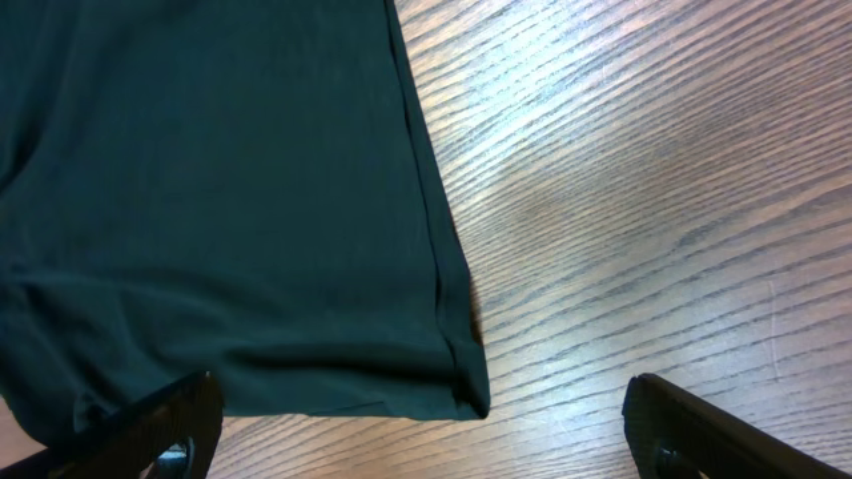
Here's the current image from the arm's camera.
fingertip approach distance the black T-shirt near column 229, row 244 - 19.9 centimetres
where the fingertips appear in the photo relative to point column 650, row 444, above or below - Above
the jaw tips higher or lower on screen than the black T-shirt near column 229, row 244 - Lower
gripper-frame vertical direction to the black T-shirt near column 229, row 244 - Down
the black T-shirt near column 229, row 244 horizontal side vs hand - Left
